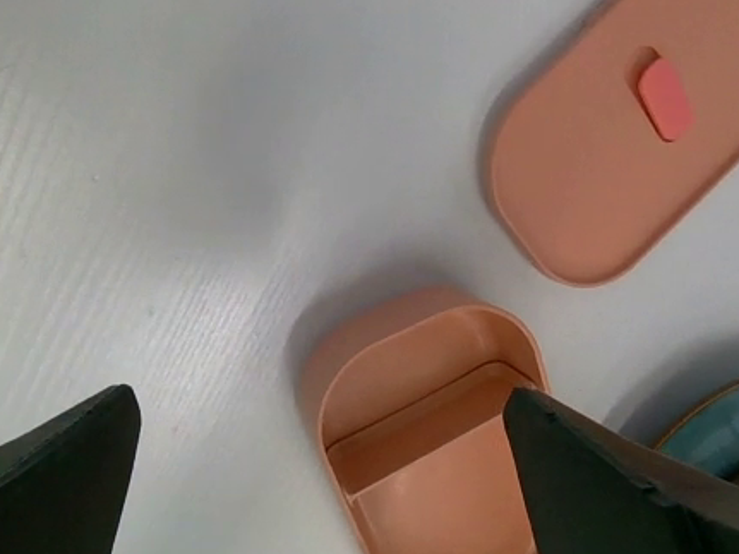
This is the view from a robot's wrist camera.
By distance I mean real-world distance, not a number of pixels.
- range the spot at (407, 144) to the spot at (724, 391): 8.1 inches
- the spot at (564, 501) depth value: 4.6 inches
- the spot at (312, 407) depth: 10.8 inches
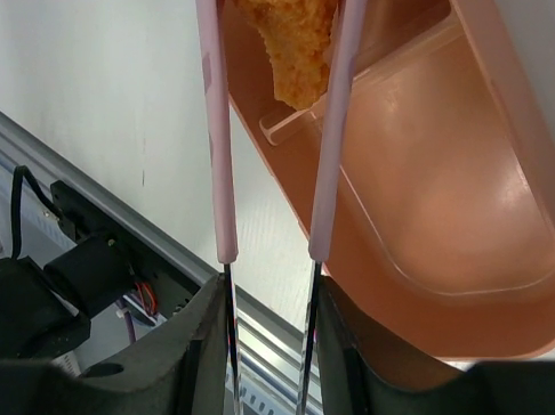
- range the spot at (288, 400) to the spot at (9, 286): 9.5 inches
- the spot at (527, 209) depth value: 7.3 inches
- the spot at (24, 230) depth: 22.9 inches
